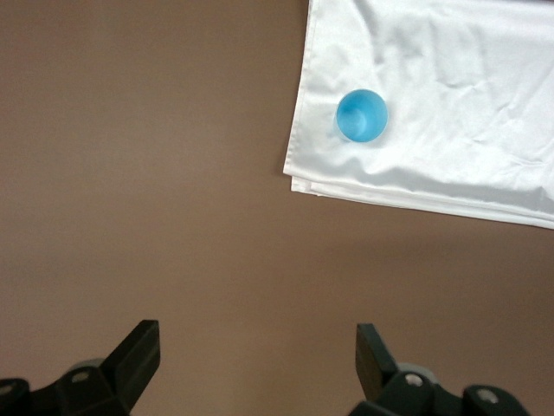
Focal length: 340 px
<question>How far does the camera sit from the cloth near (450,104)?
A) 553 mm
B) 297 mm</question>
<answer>A) 553 mm</answer>
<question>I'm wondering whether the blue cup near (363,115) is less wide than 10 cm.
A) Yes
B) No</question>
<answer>A) Yes</answer>
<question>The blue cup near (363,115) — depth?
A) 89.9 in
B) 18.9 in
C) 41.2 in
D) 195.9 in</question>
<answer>B) 18.9 in</answer>
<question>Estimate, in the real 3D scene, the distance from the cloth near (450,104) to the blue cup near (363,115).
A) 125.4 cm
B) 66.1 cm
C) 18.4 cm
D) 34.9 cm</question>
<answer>C) 18.4 cm</answer>
